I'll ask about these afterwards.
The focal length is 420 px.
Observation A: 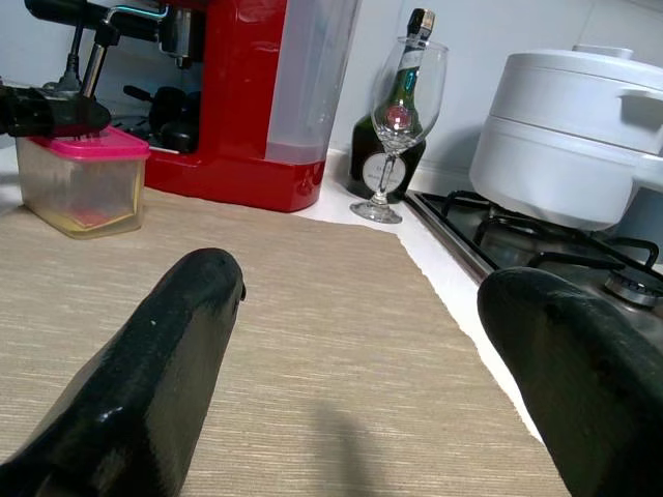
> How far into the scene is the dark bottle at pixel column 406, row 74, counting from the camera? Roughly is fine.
48cm
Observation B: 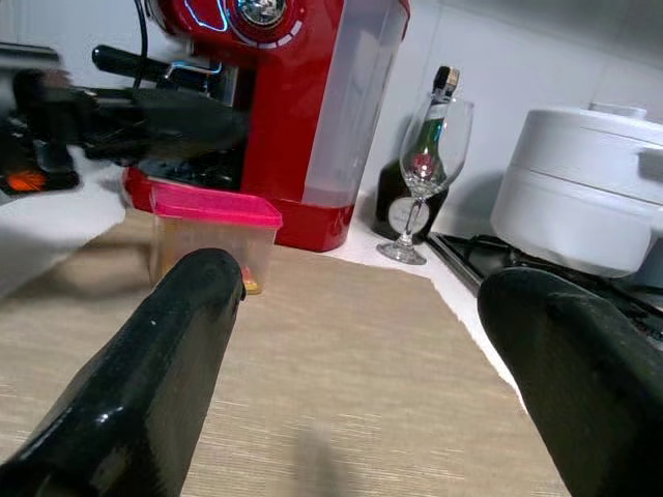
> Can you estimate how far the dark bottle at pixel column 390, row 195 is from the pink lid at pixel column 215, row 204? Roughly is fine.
34cm
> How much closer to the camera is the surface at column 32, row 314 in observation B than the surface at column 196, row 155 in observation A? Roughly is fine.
18cm
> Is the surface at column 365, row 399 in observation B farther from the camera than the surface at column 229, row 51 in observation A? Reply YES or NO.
NO
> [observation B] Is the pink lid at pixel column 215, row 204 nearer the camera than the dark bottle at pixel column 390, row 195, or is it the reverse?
the pink lid
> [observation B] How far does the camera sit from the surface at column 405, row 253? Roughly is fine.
54cm
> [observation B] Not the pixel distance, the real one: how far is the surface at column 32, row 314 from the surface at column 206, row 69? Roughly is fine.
33cm
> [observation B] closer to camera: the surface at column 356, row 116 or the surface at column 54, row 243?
the surface at column 54, row 243
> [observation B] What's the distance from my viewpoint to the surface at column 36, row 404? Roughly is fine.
18cm
